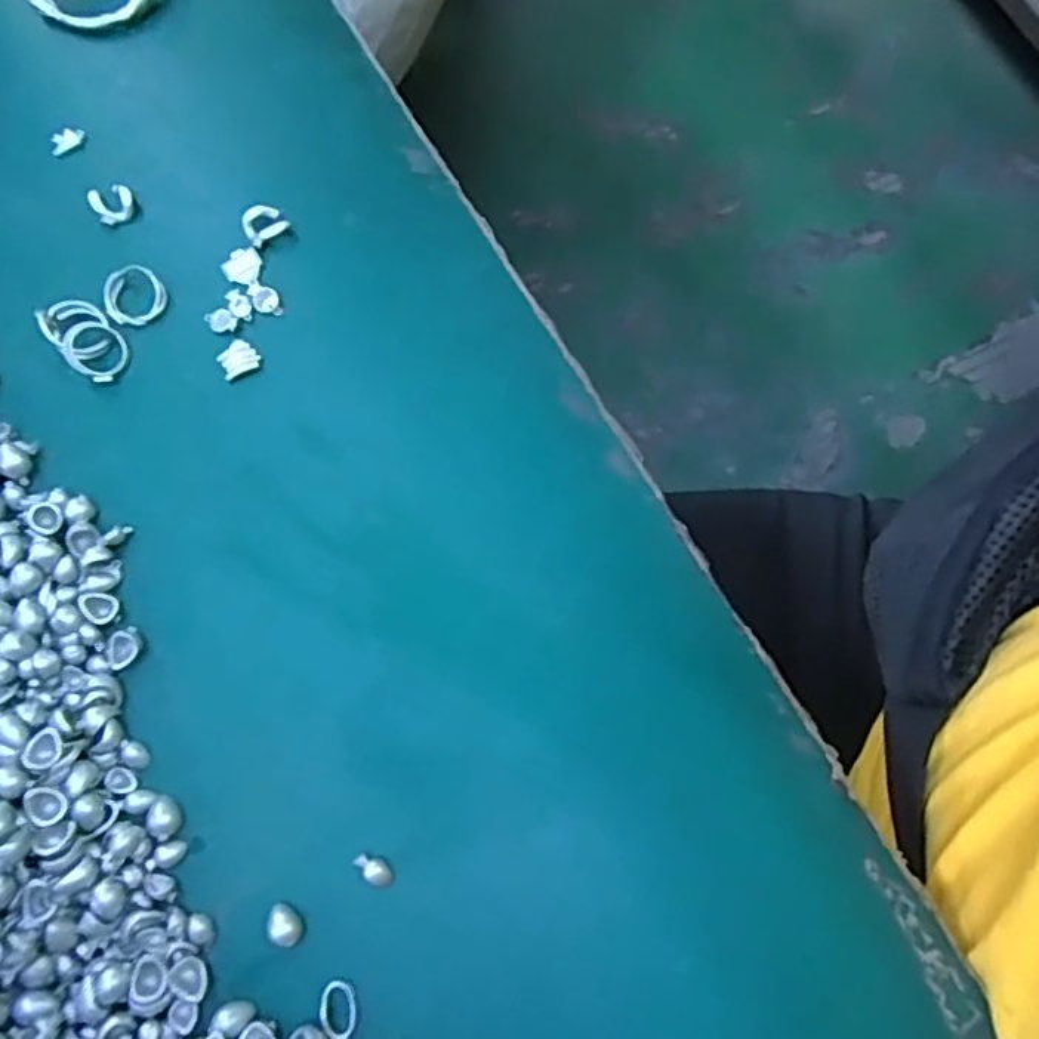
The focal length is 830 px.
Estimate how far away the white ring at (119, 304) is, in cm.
30.3
